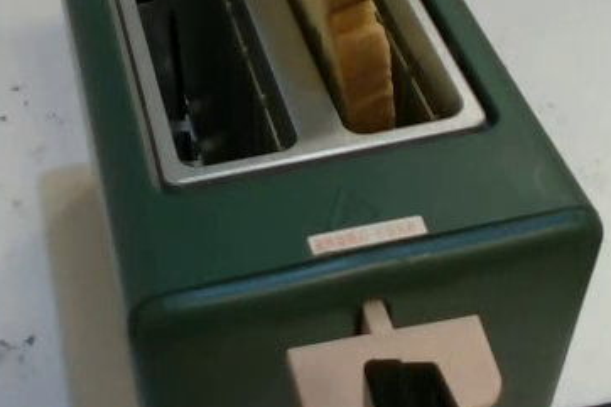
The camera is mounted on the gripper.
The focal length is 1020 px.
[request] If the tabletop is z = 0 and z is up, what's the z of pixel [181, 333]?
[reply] It's 15.3 cm up.
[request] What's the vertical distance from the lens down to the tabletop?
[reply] The camera is at 36.5 cm.
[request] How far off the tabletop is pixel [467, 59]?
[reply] Its height is 16.3 cm.
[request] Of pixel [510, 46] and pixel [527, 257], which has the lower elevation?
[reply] Pixel [510, 46] is lower.
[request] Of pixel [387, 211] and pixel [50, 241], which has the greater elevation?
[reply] Pixel [387, 211] is higher.
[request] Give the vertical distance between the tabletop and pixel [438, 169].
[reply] It's 16.3 cm up.
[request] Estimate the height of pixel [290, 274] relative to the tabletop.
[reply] Its height is 16.1 cm.
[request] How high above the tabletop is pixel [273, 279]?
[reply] It's 16.1 cm up.
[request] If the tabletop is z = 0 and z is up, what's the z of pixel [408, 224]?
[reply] Its height is 16.3 cm.
